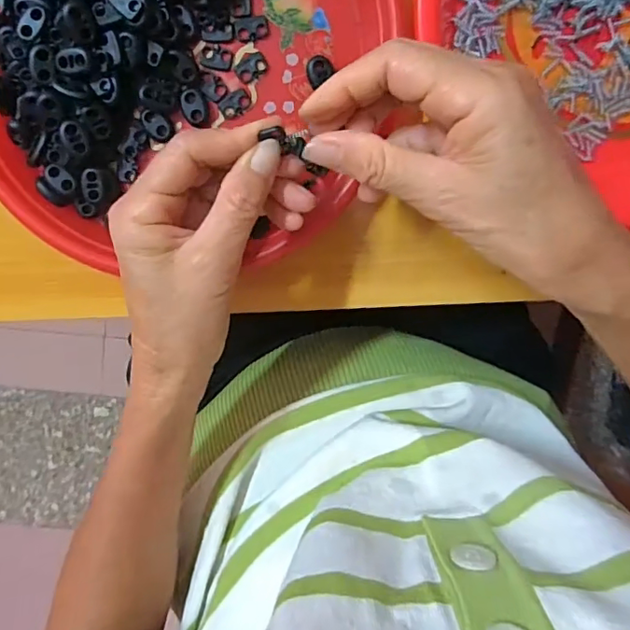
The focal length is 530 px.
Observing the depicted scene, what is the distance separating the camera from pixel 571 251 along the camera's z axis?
20.7 centimetres

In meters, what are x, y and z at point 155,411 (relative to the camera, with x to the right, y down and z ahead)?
(-0.076, 0.043, 0.248)

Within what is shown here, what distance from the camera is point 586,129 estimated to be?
1.012ft

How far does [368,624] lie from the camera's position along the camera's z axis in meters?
0.219

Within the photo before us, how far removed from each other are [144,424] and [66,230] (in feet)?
0.391

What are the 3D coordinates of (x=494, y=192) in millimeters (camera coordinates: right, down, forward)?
(66, -47, 202)

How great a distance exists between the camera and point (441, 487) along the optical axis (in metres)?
0.293

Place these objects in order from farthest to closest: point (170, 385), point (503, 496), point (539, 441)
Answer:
point (539, 441), point (503, 496), point (170, 385)

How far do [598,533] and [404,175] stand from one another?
0.169 meters

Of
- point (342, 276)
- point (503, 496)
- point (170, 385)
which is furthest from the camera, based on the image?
point (342, 276)

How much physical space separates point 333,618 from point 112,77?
0.871ft

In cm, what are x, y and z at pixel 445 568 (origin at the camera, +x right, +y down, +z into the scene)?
(5.1, 10.1, 24.4)

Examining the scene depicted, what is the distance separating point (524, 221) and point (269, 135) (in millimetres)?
108

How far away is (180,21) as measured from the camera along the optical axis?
26.0cm

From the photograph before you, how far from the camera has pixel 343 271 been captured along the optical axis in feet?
1.050

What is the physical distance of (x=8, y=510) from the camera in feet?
2.968

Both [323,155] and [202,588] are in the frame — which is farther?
[202,588]

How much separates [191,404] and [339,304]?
110 mm

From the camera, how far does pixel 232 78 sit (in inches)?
10.94

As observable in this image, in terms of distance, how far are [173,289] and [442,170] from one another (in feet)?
0.396

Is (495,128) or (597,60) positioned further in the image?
(597,60)

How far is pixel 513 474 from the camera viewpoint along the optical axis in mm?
289

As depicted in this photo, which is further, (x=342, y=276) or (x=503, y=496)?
(x=342, y=276)
